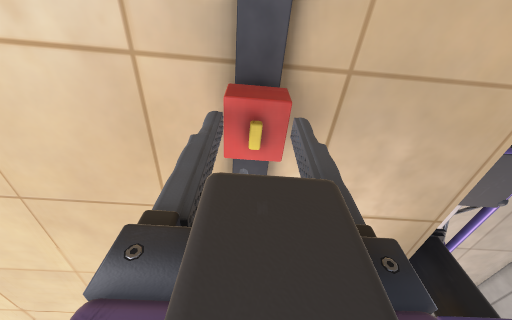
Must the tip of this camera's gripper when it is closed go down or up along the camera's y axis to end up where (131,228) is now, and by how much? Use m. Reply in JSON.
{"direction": "down", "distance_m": 0.046}

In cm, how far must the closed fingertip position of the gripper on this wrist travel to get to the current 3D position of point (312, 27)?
11.6

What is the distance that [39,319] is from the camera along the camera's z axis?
61.4cm

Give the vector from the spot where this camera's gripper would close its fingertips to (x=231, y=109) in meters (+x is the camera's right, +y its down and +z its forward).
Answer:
(-0.021, -0.014, 0.010)

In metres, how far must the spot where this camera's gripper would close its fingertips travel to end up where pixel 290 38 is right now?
0.10

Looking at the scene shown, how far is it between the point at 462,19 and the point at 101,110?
37.6cm

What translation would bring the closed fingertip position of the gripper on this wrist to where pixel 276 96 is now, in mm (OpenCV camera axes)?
(15, -25, 13)

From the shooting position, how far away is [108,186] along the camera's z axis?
32.1 centimetres

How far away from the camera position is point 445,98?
244mm

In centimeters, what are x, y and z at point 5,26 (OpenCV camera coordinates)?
(-23.3, -12.4, 20.4)

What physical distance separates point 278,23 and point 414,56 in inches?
5.62

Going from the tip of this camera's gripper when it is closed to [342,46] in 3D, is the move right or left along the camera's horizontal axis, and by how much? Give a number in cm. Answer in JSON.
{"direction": "right", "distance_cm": 8.3}

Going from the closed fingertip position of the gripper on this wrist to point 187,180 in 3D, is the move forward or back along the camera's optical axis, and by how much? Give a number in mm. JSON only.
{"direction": "back", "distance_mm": 72}

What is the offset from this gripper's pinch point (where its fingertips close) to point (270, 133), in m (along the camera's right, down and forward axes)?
(0.011, 0.004, 0.023)

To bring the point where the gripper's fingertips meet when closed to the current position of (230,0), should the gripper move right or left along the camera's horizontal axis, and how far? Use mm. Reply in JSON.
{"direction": "left", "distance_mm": 24}

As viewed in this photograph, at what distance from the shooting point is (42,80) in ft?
0.76

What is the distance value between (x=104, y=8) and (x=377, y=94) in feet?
0.92

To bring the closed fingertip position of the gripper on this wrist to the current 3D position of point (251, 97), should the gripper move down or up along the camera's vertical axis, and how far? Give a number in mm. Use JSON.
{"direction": "up", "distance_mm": 22}

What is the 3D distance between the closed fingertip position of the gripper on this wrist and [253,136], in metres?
0.02

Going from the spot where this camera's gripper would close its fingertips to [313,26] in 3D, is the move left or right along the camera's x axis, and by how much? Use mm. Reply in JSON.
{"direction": "right", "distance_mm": 52}
